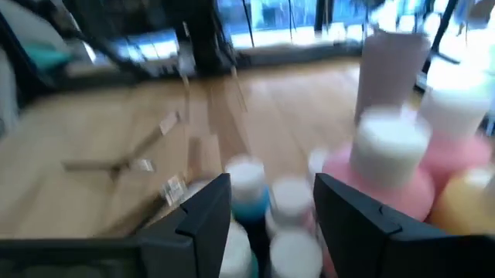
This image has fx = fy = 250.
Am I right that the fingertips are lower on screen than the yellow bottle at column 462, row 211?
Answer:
no
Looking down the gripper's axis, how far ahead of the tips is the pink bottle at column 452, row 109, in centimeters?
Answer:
2.4 cm
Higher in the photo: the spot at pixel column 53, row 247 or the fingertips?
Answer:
the fingertips
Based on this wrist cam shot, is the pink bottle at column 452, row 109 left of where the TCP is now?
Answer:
no
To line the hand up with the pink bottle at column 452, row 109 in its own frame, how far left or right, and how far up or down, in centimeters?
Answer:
right by 8.8 cm, up by 2.7 cm
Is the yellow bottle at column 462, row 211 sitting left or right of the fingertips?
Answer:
right
